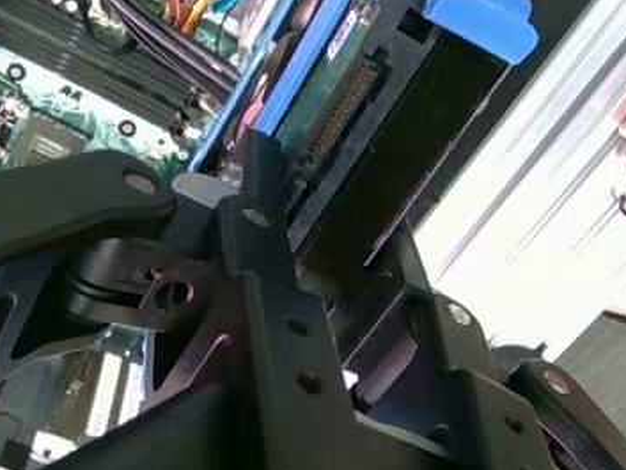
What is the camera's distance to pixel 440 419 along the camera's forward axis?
102 millimetres

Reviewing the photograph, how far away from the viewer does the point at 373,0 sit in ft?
0.433

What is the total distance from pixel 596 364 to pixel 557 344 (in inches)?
51.09

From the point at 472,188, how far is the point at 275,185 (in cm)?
39.7

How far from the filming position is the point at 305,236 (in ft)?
0.438

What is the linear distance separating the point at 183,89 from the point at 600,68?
0.272 metres

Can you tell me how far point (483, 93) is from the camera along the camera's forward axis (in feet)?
0.406

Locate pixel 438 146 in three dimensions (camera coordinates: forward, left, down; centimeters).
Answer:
(12.8, -2.2, -1.6)

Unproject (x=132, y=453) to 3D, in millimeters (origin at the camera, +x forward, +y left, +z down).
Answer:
(69, 18, 22)

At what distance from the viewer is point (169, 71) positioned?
1.392 ft

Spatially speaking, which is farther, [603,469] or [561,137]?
[561,137]

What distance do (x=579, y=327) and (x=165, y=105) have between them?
371 millimetres

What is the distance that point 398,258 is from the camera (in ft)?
0.442

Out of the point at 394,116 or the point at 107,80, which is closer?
the point at 394,116

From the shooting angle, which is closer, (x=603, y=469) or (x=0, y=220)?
(x=0, y=220)

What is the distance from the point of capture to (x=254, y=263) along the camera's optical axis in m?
0.103

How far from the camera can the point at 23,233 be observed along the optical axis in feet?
0.278

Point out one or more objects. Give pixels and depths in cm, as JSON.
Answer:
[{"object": "disk", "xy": [398, 93], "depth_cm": 12.3}]
